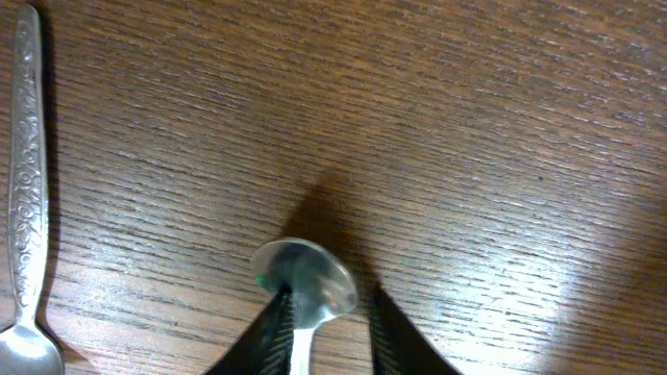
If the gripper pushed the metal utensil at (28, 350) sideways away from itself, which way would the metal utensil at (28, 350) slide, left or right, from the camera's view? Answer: Left
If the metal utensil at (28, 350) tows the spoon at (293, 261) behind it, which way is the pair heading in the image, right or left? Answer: Left
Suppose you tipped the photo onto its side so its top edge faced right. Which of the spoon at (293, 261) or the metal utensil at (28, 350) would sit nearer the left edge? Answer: The metal utensil
